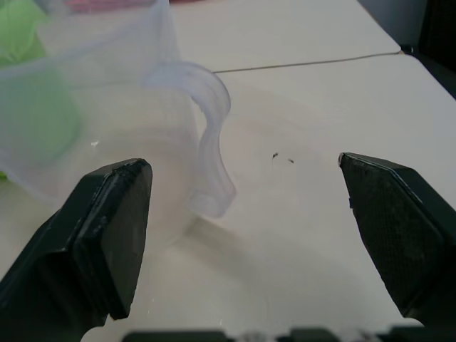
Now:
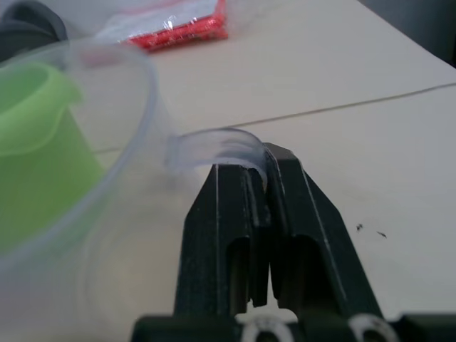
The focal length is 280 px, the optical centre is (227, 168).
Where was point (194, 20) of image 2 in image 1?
out of view
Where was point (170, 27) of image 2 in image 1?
out of view
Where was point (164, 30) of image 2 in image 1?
out of view
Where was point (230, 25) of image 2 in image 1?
out of view
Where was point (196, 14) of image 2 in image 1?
out of view
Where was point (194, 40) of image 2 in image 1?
out of view
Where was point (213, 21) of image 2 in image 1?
out of view
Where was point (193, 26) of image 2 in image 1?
out of view
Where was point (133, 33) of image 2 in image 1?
out of view
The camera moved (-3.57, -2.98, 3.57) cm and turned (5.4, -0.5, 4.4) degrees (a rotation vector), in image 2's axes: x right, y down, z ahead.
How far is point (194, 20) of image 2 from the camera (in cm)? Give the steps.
Match in image 1: out of view, so can't triangulate
Depth by eye ≈ 37.2 cm
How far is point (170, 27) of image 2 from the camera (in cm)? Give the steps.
Match in image 1: out of view, so can't triangulate
Depth by eye ≈ 39.0 cm
